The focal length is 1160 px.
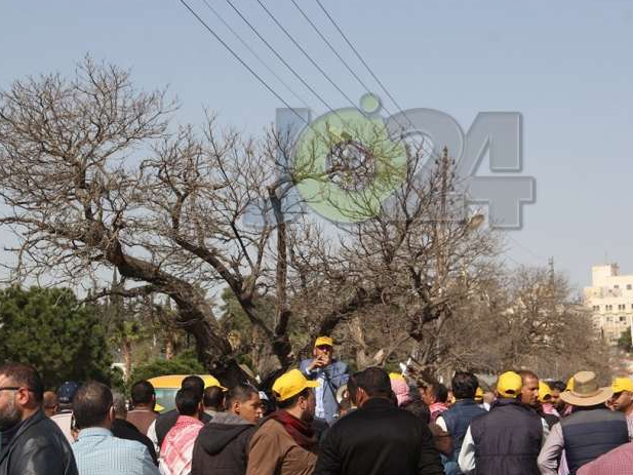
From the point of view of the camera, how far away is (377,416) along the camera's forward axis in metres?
6.14

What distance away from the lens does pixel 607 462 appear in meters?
4.29

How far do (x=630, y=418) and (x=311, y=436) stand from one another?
309 cm

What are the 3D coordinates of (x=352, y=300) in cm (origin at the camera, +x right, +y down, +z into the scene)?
(64, 111, 2058)

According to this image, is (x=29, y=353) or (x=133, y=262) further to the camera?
(x=29, y=353)

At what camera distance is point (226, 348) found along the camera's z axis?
64.3 ft

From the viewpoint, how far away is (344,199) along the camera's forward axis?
19962 mm

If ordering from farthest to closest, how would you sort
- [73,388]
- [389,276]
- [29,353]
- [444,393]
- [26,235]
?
[29,353] > [389,276] > [26,235] > [444,393] > [73,388]

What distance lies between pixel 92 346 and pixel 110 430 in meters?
51.5

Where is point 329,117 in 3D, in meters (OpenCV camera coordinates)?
(0.23, -2.09, 20.26)

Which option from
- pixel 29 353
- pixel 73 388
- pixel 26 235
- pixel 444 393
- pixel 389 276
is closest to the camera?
pixel 73 388

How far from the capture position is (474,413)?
9.40 m

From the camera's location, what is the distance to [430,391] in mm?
11250

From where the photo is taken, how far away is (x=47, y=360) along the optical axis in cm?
5437

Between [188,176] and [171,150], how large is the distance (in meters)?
0.53

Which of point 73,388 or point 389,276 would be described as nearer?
point 73,388

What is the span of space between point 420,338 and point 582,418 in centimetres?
1523

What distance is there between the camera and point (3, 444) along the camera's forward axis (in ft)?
16.2

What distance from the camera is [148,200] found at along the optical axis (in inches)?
714

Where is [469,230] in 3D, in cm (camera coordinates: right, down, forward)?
(313, -15, 2383)

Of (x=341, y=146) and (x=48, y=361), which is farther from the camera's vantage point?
(x=48, y=361)

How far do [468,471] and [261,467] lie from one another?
277 centimetres

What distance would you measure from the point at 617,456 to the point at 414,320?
58.4ft
